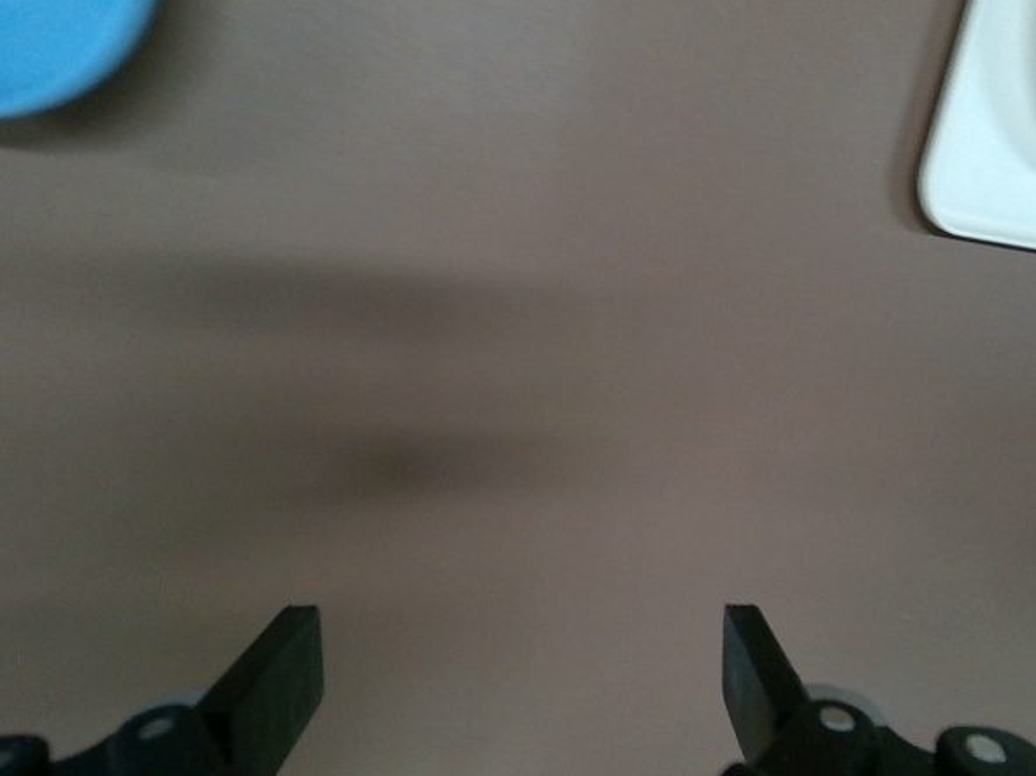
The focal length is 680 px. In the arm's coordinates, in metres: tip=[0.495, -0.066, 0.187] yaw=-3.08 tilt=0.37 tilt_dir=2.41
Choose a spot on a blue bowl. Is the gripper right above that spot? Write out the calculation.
Blue bowl: pixel (62, 21)
Going straight down, the gripper lands at: (444, 362)
Offset right in the image ≈ -0.127 m
Offset up in the image ≈ 0.151 m
Image right, in the arm's axes = (cos(yaw), sin(yaw)) = (cos(-3.08), sin(-3.08)) = (-0.998, -0.062)
Image up, in the arm's axes = (-sin(yaw), cos(yaw)) = (0.062, -0.998)
Move = offset right × image right + offset up × image up = -0.127 × (-0.998, -0.062) + 0.151 × (0.062, -0.998) = (0.136, -0.143) m
New position = tip + move = (0.495, -0.066) + (0.136, -0.143) = (0.631, -0.209) m
Length of the move = √(0.136² + (-0.143)²) = 0.197 m
Lined up (within 0.02 m)? 0.197 ≥ 0.02, so no
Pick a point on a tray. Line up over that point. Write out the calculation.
Tray: pixel (1008, 164)
Going straight down, the gripper lands at: (444, 362)
Offset right in the image ≈ 0.332 m
Offset up in the image ≈ 0.084 m
Image right, in the arm's axes = (cos(yaw), sin(yaw)) = (cos(-3.08), sin(-3.08)) = (-0.998, -0.062)
Image up, in the arm's axes = (-sin(yaw), cos(yaw)) = (0.062, -0.998)
Move = offset right × image right + offset up × image up = 0.332 × (-0.998, -0.062) + 0.084 × (0.062, -0.998) = (-0.326, -0.104) m
New position = tip + move = (0.495, -0.066) + (-0.326, -0.104) = (0.169, -0.170) m
Length of the move = √((-0.326)² + (-0.104)²) = 0.342 m
Lined up before the move (within 0.02 m)? 0.342 ≥ 0.02, so no
